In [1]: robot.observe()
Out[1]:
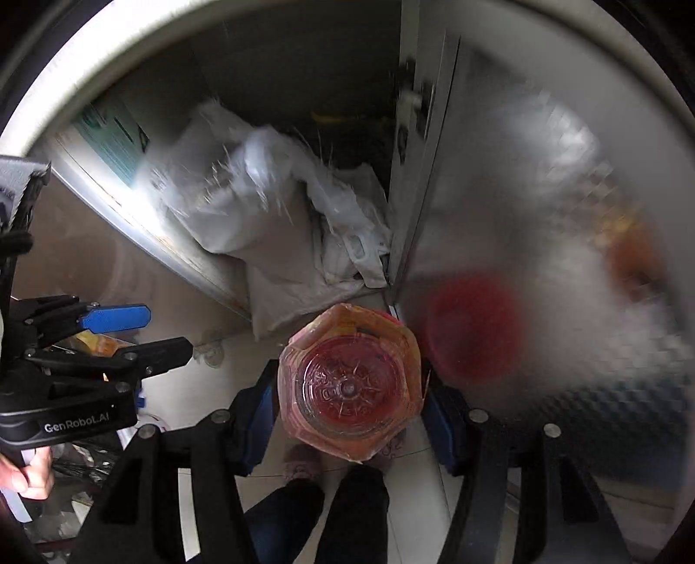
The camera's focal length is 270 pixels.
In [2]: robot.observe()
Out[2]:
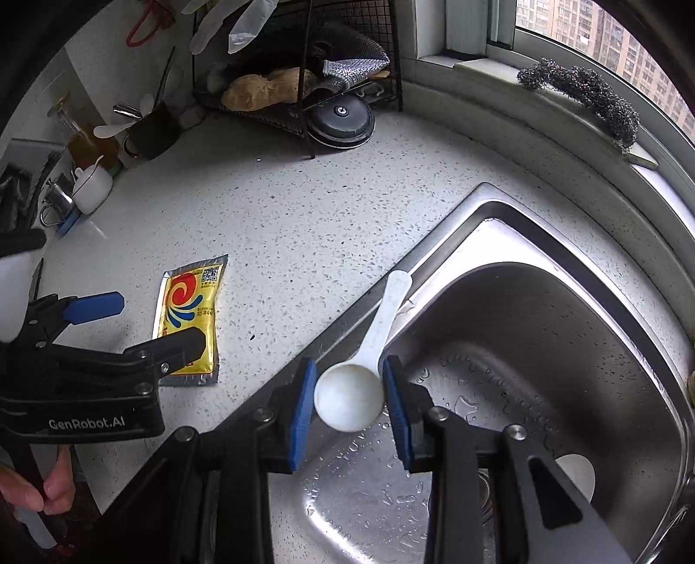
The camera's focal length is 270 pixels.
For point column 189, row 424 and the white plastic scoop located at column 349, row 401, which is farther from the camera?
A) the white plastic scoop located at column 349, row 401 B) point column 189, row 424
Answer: B
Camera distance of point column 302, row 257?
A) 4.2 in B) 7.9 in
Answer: B
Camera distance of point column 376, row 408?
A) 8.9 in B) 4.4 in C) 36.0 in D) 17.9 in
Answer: B
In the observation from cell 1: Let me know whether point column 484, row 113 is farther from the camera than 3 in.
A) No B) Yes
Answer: B
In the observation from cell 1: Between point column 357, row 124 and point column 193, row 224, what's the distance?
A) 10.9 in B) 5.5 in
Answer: A
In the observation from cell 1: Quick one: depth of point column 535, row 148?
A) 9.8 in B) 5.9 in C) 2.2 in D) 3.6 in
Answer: D
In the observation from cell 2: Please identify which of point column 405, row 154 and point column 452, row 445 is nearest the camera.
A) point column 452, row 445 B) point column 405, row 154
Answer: A
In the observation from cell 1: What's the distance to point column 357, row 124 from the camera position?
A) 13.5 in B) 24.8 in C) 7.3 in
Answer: A
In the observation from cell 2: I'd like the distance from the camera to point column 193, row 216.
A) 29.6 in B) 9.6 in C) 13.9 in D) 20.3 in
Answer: B
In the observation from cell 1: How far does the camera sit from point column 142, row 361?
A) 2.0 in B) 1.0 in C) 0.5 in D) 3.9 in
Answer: D
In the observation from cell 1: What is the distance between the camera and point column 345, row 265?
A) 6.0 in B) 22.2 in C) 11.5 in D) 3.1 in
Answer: B
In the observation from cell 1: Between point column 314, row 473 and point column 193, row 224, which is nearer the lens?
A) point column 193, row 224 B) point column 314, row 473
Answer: A
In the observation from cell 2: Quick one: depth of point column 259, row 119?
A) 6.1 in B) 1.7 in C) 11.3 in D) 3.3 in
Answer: C
